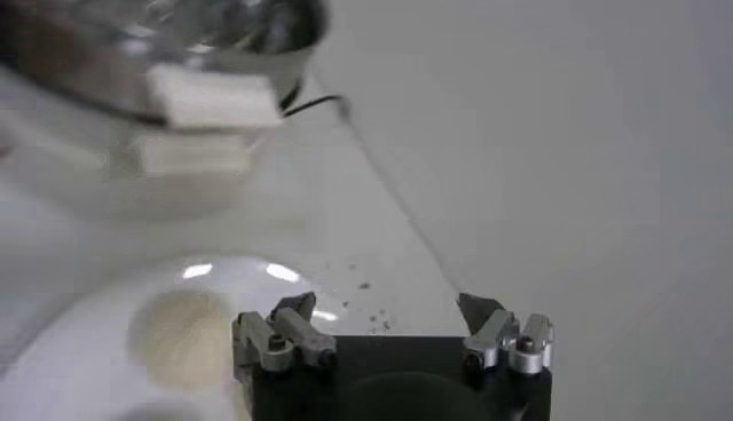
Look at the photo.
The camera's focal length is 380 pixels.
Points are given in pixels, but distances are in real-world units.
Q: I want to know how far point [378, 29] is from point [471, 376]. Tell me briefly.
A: Somewhere around 56.2 centimetres.
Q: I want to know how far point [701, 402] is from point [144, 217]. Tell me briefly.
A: Somewhere around 59.2 centimetres.
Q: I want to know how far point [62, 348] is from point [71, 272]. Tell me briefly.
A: Somewhere around 6.6 centimetres.
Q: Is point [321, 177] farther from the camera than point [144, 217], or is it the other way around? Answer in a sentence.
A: It's point [321, 177].
